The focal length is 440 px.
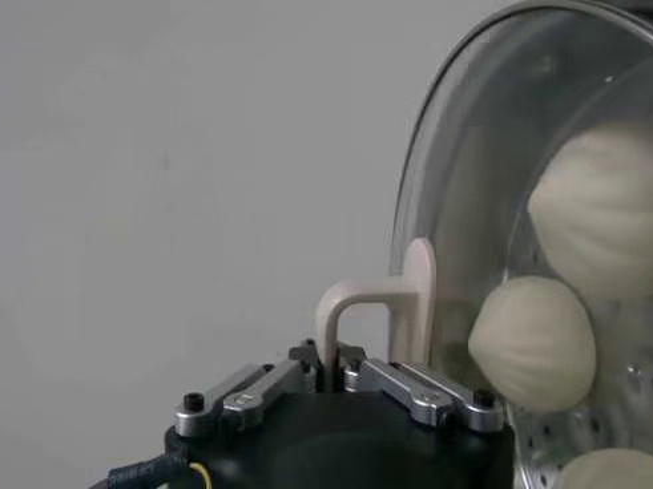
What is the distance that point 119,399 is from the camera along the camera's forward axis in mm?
518

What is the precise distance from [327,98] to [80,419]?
0.49 m

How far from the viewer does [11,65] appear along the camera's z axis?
0.50 m

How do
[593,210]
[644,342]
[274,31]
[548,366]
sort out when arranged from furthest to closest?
[274,31] > [548,366] > [644,342] > [593,210]

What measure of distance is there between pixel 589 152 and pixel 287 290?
0.38 meters

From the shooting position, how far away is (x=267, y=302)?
0.52 m

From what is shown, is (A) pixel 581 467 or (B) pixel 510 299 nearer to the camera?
(A) pixel 581 467

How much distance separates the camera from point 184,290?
1.686 feet

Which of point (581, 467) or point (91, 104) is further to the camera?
point (91, 104)

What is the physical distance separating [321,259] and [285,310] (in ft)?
0.24

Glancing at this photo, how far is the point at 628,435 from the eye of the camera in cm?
21.6

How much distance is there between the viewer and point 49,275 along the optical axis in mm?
519

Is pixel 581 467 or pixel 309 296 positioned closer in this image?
pixel 581 467

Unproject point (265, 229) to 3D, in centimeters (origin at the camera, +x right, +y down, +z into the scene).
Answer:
(-7.3, -1.8, 51.5)

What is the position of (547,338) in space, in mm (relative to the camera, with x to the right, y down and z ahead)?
(119, 51, 244)

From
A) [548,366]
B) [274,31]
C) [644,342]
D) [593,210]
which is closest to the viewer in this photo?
[593,210]

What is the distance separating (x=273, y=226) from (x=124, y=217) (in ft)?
0.59

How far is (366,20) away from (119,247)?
1.293 ft

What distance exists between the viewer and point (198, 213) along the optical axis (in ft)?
1.67

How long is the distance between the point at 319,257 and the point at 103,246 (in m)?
0.26

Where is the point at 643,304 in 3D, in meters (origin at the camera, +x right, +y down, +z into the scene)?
(0.144, 0.028, 0.208)

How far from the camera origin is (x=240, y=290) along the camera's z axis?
1.696ft

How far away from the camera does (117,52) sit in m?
0.50
